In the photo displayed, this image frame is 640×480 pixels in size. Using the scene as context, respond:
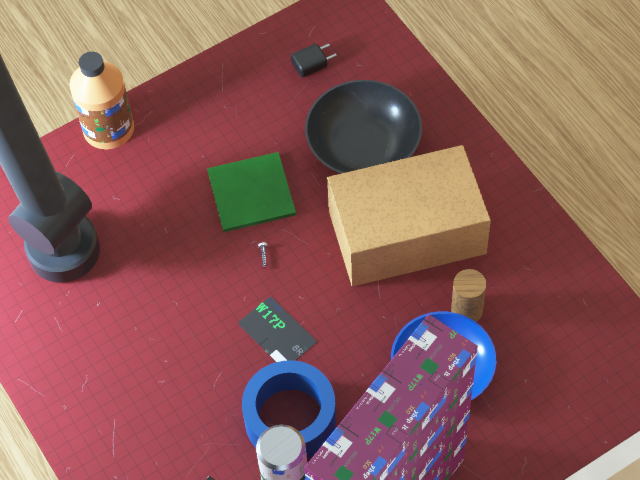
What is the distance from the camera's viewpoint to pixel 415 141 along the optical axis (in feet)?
6.506

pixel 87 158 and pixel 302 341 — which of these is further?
pixel 87 158

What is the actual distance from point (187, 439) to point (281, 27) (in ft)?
2.001

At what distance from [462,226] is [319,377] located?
251 mm

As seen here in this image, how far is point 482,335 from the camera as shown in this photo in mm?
1856

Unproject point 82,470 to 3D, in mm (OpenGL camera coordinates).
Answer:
(-276, -268, -1811)

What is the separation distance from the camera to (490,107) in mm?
2784

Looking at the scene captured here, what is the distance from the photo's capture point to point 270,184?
1.989 metres

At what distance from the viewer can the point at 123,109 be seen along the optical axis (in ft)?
6.514

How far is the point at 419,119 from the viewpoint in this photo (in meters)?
1.991

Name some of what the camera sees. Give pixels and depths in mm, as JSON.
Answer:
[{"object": "cylinder", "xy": [469, 294], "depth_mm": 1832}, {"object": "tile", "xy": [251, 192], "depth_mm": 1984}]

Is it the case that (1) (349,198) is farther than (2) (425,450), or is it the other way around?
(1) (349,198)

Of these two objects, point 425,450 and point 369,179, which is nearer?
point 425,450

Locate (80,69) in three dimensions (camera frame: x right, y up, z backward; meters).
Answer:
(-0.296, 0.211, -1.928)

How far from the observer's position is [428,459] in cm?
163.8

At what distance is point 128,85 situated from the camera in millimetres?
2834

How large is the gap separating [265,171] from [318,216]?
9.3cm

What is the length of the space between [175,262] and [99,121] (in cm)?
20.7
